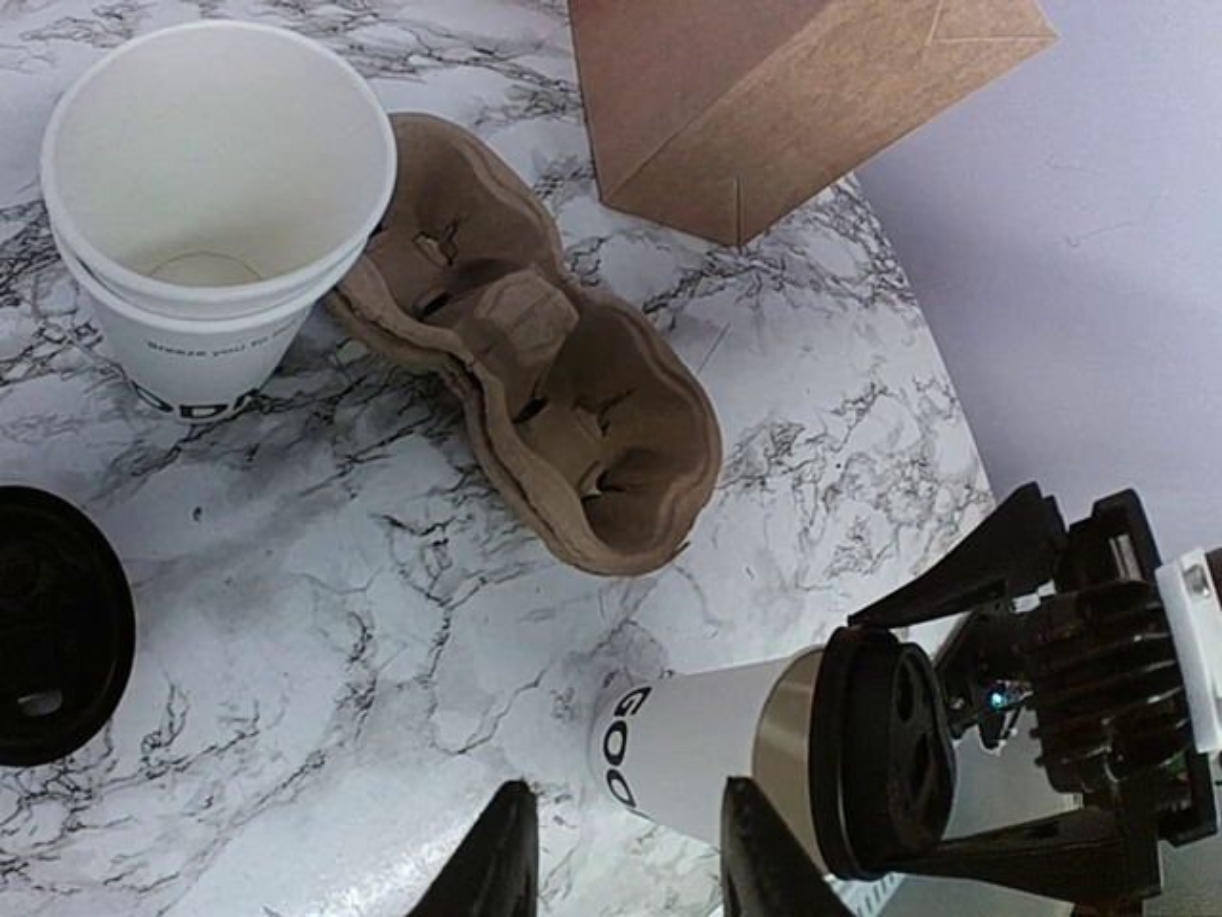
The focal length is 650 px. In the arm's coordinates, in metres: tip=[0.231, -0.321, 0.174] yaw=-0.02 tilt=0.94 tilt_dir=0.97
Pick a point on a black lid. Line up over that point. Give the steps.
Black lid: pixel (65, 597)
Going straight down, the gripper lands at: (367, 722)
Error right in the image ≈ -0.115 m
Error up in the image ≈ 0.033 m
Image right, in the arm's axes = (cos(yaw), sin(yaw)) = (cos(-0.02), sin(-0.02)) = (1.000, -0.020)
Image up, in the arm's axes = (-sin(yaw), cos(yaw)) = (0.020, 1.000)
Move = error right · image right + error up · image up = -0.115 · (1.000, -0.020) + 0.033 · (0.020, 1.000) = (-0.114, 0.035) m
New position = tip + move = (0.231, -0.321) + (-0.114, 0.035) = (0.117, -0.286) m
Length of the move = √((-0.114)² + 0.035²) = 0.119 m
Lined up before moving (within 0.02 m)? 0.119 ≥ 0.02, so no
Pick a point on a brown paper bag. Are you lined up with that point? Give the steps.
Brown paper bag: pixel (728, 106)
Going straight down, the gripper lands at: (367, 722)
Error right in the image ≈ 0.111 m
Error up in the image ≈ 0.285 m
Image right, in the arm's axes = (cos(yaw), sin(yaw)) = (cos(-0.02), sin(-0.02)) = (1.000, -0.020)
Image up, in the arm's axes = (-sin(yaw), cos(yaw)) = (0.020, 1.000)
Move = error right · image right + error up · image up = 0.111 · (1.000, -0.020) + 0.285 · (0.020, 1.000) = (0.117, 0.283) m
New position = tip + move = (0.231, -0.321) + (0.117, 0.283) = (0.348, -0.038) m
Length of the move = √(0.117² + 0.283²) = 0.306 m
Lined up (within 0.02 m)? 0.306 ≥ 0.02, so no
